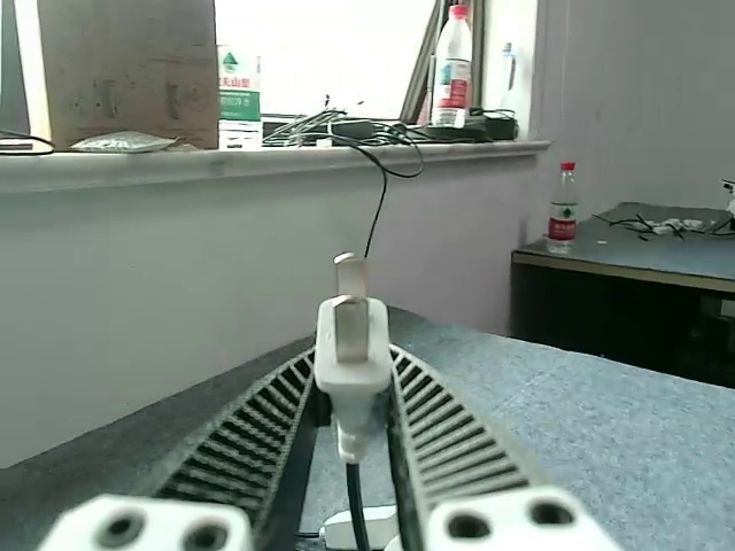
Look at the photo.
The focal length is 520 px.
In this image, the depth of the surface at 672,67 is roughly 173.3 centimetres.
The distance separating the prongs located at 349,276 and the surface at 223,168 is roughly 48.6 centimetres.
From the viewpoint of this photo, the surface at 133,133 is 51.2 centimetres away.
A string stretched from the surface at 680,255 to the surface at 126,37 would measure 119.6 centimetres.
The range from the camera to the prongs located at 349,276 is 11.5 centimetres.
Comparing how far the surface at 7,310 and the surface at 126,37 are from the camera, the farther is the surface at 126,37.
